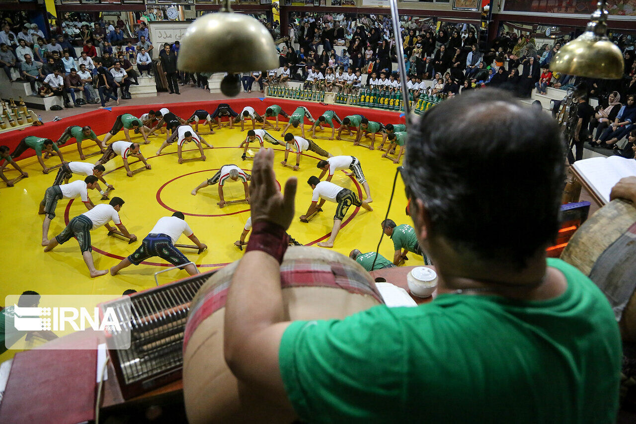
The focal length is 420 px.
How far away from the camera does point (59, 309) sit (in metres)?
4.89

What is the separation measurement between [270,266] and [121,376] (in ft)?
3.64

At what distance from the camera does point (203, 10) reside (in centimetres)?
1966

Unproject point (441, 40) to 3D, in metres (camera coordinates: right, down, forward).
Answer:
(4.95, -6.85, 16.62)

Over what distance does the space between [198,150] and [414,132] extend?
429 inches

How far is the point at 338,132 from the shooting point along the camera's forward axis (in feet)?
41.9

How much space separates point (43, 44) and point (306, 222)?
41.1 feet

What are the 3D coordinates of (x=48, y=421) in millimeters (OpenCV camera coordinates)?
(-1054, 821, 1629)

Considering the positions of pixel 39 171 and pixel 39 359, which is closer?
pixel 39 359

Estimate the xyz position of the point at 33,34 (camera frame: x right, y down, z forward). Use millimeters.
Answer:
(-9944, -6190, 14516)

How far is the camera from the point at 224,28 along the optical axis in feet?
5.44

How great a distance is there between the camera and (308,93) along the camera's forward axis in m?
14.1

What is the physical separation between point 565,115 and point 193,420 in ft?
15.4

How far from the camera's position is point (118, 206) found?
6699 millimetres

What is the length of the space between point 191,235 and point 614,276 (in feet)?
18.2

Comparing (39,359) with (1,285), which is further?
(1,285)

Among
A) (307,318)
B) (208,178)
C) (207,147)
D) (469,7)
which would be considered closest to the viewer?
(307,318)

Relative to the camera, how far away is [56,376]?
182 centimetres

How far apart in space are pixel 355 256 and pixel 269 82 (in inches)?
471

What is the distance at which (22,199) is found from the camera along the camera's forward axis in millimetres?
8156

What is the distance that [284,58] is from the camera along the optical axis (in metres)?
17.6

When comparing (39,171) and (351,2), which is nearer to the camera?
(39,171)

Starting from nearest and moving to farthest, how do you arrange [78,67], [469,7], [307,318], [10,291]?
[307,318] < [10,291] < [78,67] < [469,7]
